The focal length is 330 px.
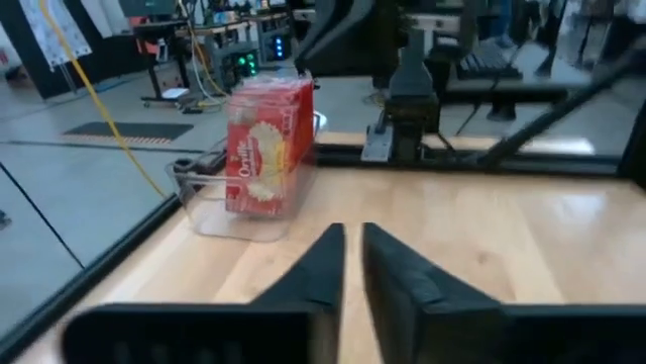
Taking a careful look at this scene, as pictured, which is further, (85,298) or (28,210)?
(28,210)

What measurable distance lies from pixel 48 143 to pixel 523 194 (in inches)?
172.05

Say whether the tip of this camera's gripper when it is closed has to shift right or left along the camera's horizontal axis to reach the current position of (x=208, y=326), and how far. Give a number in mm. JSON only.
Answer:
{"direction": "left", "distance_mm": 23}

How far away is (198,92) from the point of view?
447.3 centimetres

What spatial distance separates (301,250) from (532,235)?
1.006 ft

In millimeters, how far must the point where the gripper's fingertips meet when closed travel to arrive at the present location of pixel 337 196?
434

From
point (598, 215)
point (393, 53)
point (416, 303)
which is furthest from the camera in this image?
point (598, 215)

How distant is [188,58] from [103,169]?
2.458 metres

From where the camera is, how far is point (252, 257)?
429 mm

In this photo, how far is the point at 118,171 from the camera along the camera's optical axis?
2.690m

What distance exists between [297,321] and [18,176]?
3.721m

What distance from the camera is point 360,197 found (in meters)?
0.536

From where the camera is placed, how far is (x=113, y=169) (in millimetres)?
2737

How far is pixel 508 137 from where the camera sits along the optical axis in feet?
1.799

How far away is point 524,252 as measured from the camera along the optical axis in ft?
1.320

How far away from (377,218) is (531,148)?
1.177 ft

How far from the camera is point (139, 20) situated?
409.5 cm

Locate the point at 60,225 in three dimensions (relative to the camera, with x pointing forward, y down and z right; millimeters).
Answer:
(2034, 257, -1671)

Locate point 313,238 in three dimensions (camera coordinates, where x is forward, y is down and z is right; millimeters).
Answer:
(454, 73, -17)

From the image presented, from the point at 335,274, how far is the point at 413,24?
250 mm

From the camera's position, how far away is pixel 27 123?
158.88 inches

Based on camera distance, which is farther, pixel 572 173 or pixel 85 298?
pixel 572 173

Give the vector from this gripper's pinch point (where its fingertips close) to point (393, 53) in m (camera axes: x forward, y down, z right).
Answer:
(0.154, -0.126, 0.045)

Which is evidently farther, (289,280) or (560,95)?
(560,95)

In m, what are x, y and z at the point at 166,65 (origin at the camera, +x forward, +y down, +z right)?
(4.800, -1.770, -2.360)

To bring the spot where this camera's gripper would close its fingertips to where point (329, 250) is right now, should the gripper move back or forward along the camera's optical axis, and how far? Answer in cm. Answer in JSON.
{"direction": "back", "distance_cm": 2.6}

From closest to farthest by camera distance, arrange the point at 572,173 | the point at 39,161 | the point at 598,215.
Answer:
the point at 598,215 → the point at 572,173 → the point at 39,161
